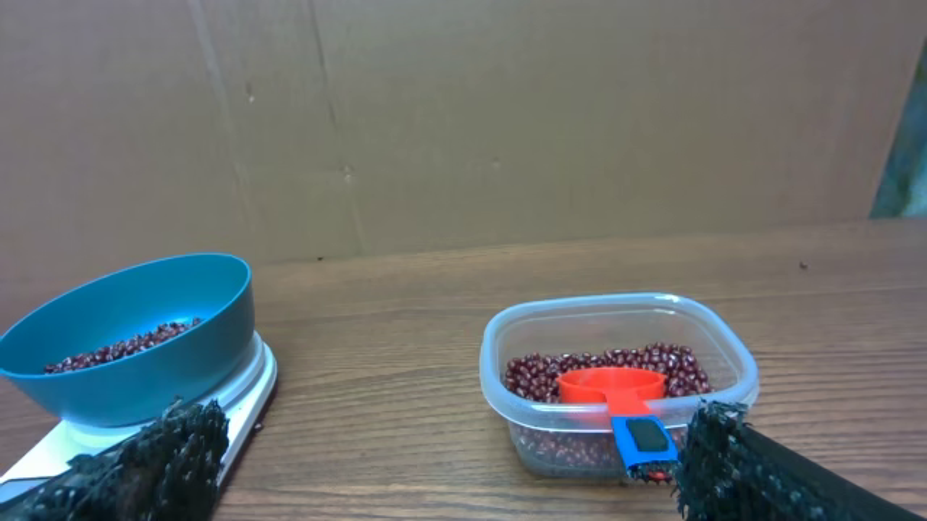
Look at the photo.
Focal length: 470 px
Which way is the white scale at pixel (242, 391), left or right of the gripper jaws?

left

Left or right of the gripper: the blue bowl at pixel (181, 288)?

left

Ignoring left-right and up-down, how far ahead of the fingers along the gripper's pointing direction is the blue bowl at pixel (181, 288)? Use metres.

0.307 m

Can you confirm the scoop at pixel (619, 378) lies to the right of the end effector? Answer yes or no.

yes

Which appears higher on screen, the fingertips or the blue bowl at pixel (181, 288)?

the blue bowl at pixel (181, 288)

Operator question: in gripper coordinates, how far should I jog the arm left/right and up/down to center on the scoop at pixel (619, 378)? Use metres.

right 0.106 m and down 0.133 m

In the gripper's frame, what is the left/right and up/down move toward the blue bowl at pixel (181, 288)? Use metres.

left 0.259 m and down 0.134 m

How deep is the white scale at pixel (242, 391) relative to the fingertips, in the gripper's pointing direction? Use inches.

8.5 in

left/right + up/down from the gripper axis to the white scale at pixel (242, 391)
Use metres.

left 0.171 m and down 0.176 m

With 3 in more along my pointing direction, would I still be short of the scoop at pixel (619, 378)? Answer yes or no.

yes

